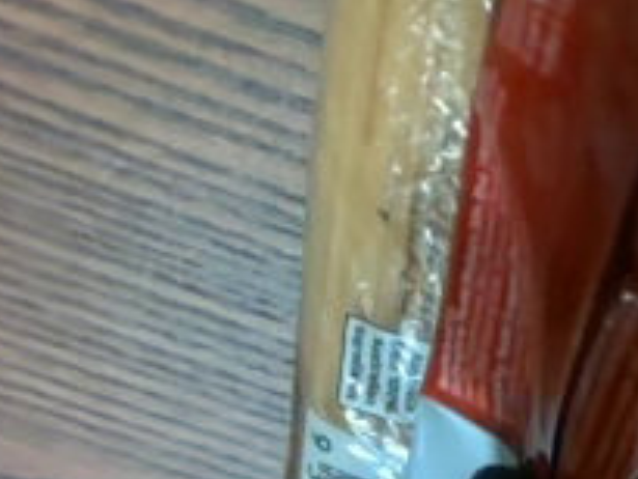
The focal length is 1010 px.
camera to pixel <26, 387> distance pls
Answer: About 15.6 centimetres from the camera.
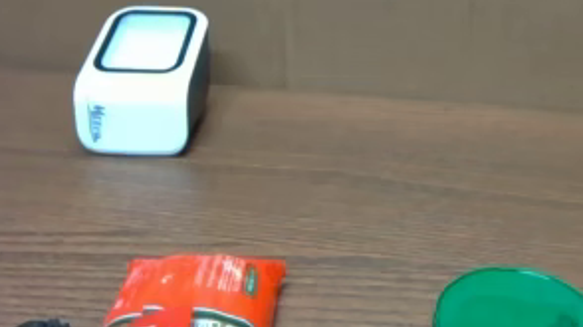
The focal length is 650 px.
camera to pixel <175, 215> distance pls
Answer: About 46.1 centimetres from the camera.
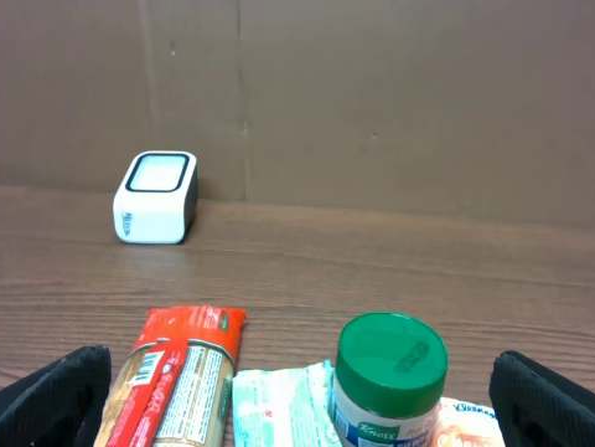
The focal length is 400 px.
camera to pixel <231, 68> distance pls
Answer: About 56.8 centimetres from the camera.
